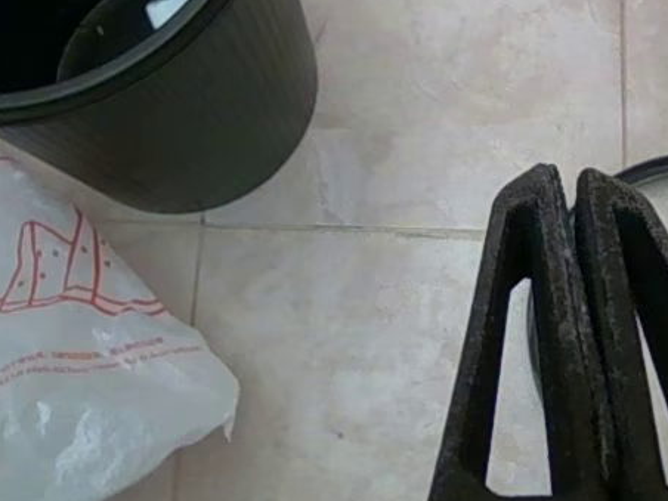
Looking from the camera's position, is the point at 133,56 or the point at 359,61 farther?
the point at 359,61

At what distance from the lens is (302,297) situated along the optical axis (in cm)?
67.9

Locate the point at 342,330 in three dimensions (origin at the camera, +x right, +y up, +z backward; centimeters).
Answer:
(0.7, -5.6, -67.0)

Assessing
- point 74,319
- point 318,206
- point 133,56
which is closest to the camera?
point 133,56

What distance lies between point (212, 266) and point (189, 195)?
6.6cm

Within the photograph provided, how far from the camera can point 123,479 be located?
0.56m

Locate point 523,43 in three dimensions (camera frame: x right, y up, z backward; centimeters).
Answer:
(14.0, 15.3, -68.8)

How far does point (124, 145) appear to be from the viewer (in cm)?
52.0

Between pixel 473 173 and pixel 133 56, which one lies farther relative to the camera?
pixel 473 173

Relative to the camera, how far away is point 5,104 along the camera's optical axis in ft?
1.47

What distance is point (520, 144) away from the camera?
26.62 inches

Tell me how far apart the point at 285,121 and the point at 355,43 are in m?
0.11

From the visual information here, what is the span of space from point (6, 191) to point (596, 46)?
41.3 centimetres

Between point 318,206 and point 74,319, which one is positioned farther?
point 318,206

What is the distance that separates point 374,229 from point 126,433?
0.732 feet

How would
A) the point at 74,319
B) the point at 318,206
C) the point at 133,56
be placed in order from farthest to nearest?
1. the point at 318,206
2. the point at 74,319
3. the point at 133,56

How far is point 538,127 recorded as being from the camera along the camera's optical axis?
675mm

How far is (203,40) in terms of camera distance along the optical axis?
46.1cm

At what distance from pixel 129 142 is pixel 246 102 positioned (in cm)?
7.5

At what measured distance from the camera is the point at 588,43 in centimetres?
68.0

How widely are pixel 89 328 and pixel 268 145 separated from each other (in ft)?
0.53

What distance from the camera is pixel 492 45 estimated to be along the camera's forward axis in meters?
0.69

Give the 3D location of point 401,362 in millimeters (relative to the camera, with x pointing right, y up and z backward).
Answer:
(47, -78, -659)
